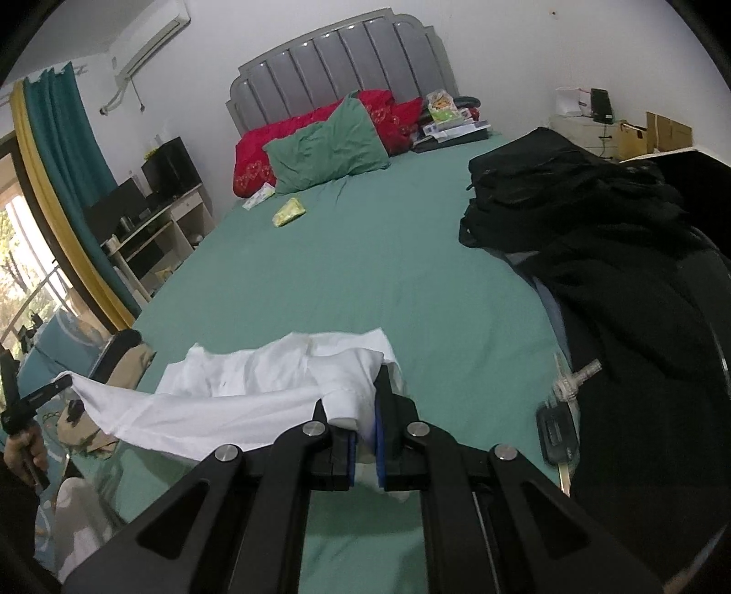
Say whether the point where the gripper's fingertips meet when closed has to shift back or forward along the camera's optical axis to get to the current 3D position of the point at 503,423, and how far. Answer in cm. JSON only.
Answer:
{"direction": "forward", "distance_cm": 9.2}

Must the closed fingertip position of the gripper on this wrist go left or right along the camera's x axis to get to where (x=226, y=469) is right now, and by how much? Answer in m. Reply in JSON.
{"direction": "left", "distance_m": 0.036}

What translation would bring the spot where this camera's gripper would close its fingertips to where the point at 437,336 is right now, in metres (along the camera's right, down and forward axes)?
(0.087, 0.004, 0.198)

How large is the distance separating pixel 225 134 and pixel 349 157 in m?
1.243

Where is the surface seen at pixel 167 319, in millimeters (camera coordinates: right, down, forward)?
(-563, 48, 665)

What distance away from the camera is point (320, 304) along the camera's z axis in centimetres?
46.0

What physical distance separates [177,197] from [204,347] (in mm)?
1648

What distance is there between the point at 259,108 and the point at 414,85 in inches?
38.95

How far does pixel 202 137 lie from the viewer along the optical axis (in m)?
1.551

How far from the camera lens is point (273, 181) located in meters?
1.330

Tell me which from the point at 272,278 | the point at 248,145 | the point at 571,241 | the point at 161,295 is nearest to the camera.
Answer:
the point at 571,241

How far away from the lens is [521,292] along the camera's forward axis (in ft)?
1.070

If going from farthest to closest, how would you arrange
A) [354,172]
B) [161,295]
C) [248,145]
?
[248,145], [354,172], [161,295]

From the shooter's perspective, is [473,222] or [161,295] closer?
[473,222]

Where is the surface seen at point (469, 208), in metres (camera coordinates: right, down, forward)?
(0.202, -0.180, 0.490)

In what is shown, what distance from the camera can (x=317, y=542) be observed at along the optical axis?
18.6cm

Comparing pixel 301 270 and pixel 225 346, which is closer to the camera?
pixel 225 346

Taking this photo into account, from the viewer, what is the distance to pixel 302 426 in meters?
0.077

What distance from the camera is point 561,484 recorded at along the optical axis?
0.498 feet

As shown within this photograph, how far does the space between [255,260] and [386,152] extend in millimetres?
732

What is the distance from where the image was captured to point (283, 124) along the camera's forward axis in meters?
1.328

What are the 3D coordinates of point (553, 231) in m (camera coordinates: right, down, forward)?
(0.230, -0.086, 0.278)

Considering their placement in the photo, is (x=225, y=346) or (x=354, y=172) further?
(x=354, y=172)

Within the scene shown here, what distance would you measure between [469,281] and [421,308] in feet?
0.268

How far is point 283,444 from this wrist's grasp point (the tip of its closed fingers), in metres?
0.065

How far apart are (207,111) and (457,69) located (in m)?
1.696

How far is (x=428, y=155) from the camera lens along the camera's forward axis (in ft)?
3.132
